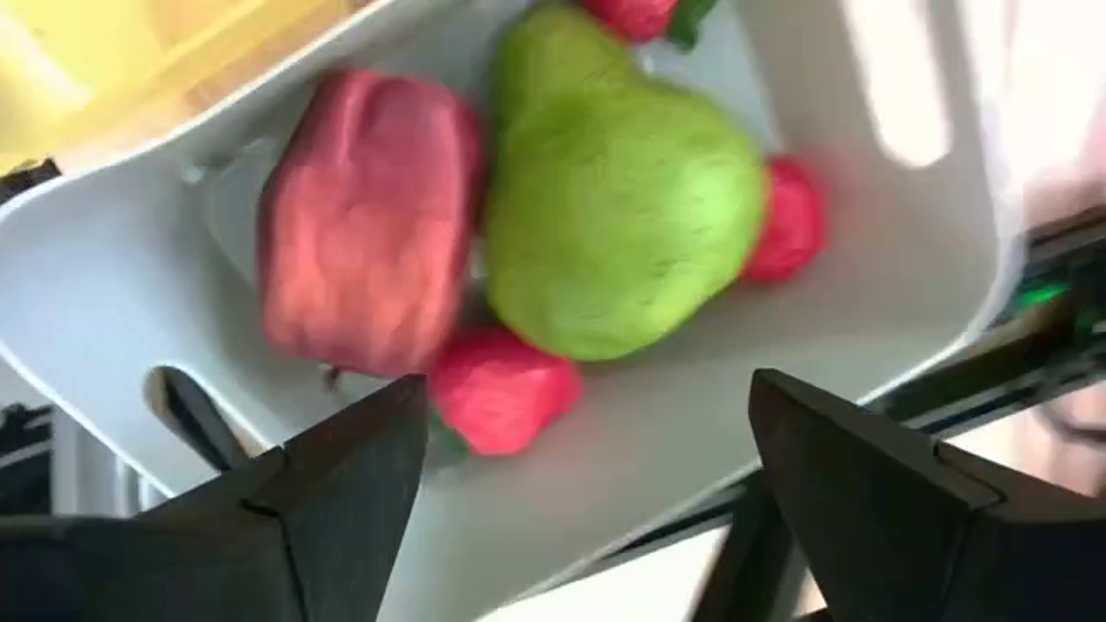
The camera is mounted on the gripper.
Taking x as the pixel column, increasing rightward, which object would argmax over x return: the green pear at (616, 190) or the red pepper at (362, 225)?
the green pear
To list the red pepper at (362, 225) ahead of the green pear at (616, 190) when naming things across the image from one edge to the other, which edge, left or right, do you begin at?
left
